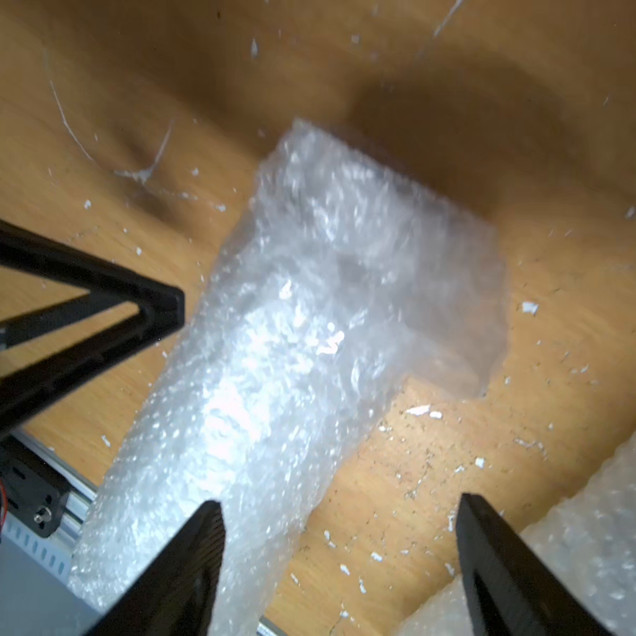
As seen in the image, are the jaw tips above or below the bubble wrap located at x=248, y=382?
below
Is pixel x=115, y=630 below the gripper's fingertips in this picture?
yes
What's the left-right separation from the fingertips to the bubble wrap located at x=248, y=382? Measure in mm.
left by 35 millimetres
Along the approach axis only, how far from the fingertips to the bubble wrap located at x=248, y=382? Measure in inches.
2.2 inches
